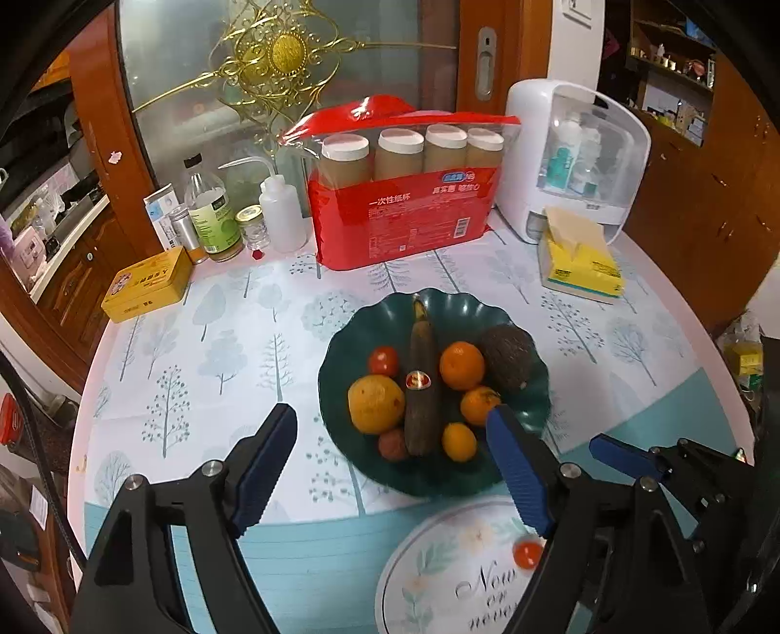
> To pick up the yellow fruit @ x=375, y=397, how wide is it across? No need to be exact. Tell me briefly.
Best guess: 50 mm.
> Which is closer to where the photo was taken from, the yellow fruit @ x=375, y=397 or the dark green plate? Answer in a sentence.
The yellow fruit is the nearer one.
